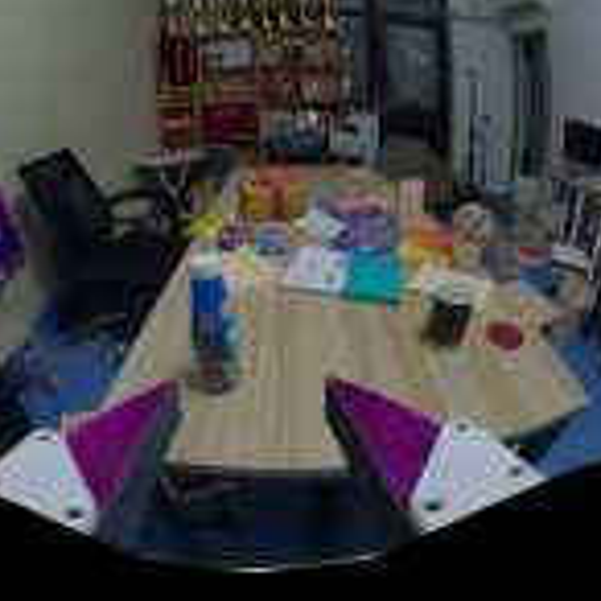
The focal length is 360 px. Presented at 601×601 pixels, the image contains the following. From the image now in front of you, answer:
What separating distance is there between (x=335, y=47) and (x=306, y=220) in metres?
2.78

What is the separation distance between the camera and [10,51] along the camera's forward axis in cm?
97.8

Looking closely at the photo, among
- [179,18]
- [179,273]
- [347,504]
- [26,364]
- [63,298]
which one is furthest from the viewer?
[179,18]

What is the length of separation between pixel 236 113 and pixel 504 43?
3.36 meters

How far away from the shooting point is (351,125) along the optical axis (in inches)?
129.29

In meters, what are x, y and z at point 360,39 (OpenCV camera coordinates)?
(0.717, -2.661, 2.986)

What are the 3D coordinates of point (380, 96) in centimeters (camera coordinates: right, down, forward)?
(91.7, -211.0, 331.7)

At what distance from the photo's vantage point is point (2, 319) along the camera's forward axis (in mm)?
1093

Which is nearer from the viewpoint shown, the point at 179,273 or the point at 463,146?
the point at 179,273

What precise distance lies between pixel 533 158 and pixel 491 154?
56.4 centimetres

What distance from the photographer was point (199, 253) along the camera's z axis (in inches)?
39.75

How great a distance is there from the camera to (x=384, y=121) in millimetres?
3471

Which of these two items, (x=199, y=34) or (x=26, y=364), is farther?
(x=199, y=34)

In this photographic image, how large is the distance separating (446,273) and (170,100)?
3.29 metres

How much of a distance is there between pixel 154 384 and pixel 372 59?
381.3 centimetres

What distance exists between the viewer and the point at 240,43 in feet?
9.35

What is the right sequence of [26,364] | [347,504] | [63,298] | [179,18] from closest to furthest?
1. [347,504]
2. [26,364]
3. [63,298]
4. [179,18]

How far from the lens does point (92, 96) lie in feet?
6.10

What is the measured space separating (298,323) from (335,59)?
3.27m

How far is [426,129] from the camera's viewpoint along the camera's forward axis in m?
3.53

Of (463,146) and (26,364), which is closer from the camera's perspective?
(26,364)

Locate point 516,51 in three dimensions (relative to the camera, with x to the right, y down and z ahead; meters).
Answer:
(2.710, -2.716, 2.834)

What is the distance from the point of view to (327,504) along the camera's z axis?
1109 mm
